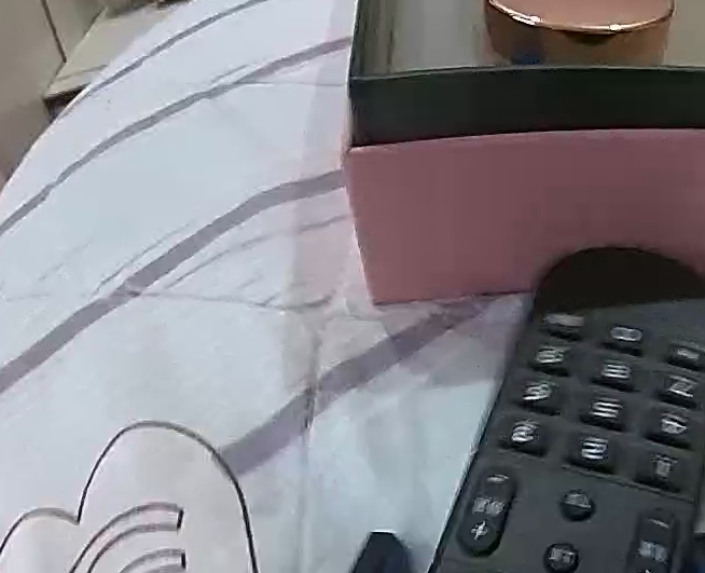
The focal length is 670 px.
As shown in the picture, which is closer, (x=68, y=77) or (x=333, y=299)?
(x=333, y=299)

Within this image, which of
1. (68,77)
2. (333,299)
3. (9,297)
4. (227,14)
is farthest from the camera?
(68,77)

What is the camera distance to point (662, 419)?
11.1 cm

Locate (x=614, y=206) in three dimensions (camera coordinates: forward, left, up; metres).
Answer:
(0.134, -0.055, 0.018)

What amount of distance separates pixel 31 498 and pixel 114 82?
0.585 feet

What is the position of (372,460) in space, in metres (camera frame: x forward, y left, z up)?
(0.129, -0.003, -0.034)

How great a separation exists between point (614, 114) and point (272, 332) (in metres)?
0.09

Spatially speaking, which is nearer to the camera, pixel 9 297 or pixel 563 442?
pixel 563 442

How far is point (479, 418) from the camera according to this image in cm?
13.2

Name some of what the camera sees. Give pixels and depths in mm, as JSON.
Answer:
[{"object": "pink cardboard box", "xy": [664, 207], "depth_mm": 133}]

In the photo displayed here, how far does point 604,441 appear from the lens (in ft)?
0.36

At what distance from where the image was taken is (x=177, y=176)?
0.20 metres

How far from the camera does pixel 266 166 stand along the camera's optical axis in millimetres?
194

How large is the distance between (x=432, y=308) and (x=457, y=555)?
0.211 ft

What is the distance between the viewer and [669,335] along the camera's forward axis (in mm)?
125

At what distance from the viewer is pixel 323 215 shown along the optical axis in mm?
177

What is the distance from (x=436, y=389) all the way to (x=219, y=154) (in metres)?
0.11

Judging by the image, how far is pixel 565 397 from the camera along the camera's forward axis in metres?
0.12
